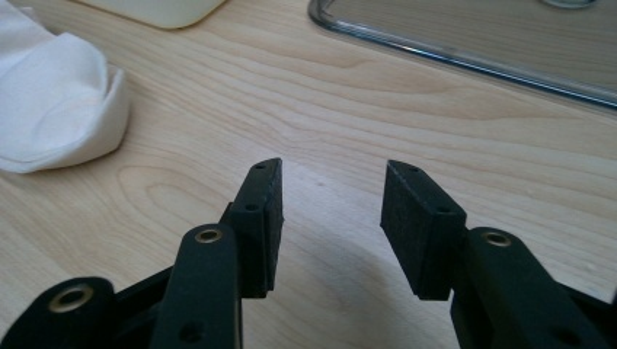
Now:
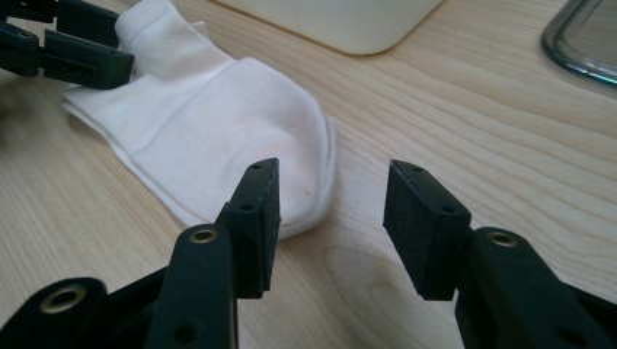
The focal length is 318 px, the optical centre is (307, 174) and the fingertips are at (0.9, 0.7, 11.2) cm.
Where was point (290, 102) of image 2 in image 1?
[96, 65]
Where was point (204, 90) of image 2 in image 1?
[24, 62]
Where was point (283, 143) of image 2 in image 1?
[90, 97]
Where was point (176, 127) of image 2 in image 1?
out of view
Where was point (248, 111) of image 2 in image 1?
[63, 76]
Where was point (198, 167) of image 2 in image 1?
[15, 127]
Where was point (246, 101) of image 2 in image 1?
[62, 68]
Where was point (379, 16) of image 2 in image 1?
out of view
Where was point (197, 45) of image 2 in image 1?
[20, 23]
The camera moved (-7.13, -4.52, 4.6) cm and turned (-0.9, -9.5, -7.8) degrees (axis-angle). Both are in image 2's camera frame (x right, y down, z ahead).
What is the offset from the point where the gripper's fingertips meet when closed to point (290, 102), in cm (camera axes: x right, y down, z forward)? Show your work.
Same point in image 1: (96, 65)
Lens distortion: small
Corrected for the turn = (96, 65) rotated by (0.9, 9.5, 7.8) degrees = (179, 47)
Shift in x = 179 - 290 = -111 px
Pixels from centre = 179 - 307 = -128 px
Depth = (focal length * move right - pixels from centre * move ahead) / shift = (318 * (-7.13) - (-128) * 4.6) / (-111) = (-2267.34 - (-588.8)) / (-111) = -1678.54 / (-111) = 15.1 cm
Right of the camera = (x - centre x) * depth / focal length = (290 - 307) * 15.1 / 318 = -0.8 cm
Down from the camera = (y - centre y) * depth / focal length = (102 - 174) * 15.1 / 318 = -3.4 cm
From the fingertips = (right, down, depth) - fingertips = (-0.8, -3.4, 15.1) - (0.9, 0.7, 11.2) = (-1.7, -4.1, 3.9) cm
Between the fingers? no
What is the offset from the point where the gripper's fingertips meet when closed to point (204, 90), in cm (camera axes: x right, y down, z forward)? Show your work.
Same point in image 1: (24, 62)
Lens distortion: small
Corrected for the turn = (24, 62) rotated by (0.9, 9.5, 7.8) degrees = (121, 40)
Shift in x = 121 - 204 = -83 px
Pixels from centre = 121 - 307 = -186 px
Depth = (focal length * move right - pixels from centre * move ahead) / shift = (318 * (-7.13) - (-186) * 4.6) / (-83) = (-2267.34 - (-855.6)) / (-83) = -1411.74 / (-83) = 17.0 cm
Right of the camera = (x - centre x) * depth / focal length = (204 - 307) * 17.0 / 318 = -5.5 cm
Down from the camera = (y - centre y) * depth / focal length = (90 - 174) * 17.0 / 318 = -4.5 cm
From the fingertips = (right, down, depth) - fingertips = (-5.5, -4.5, 17.0) - (0.9, 0.7, 11.2) = (-6.4, -5.2, 5.8) cm
Between the fingers? no
